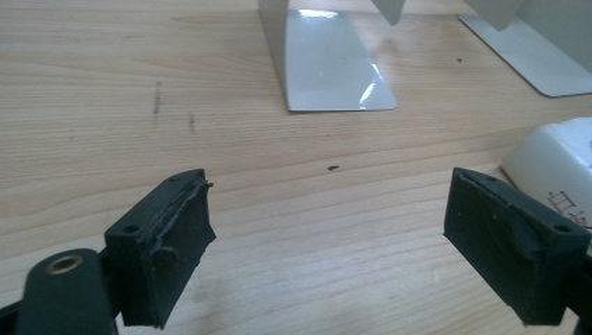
what depth is the book stand located at (335,63) at
(Unit: inches) Return JSON.
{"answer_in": 9.4}
Tell me how far it is between pixel (461,80) and pixel (69,168). (Unit: inches) Return JSON.
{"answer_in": 11.2}
Say whether pixel (69,168) is located less than 10 inches from the camera that shot this. Return JSON.
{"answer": true}
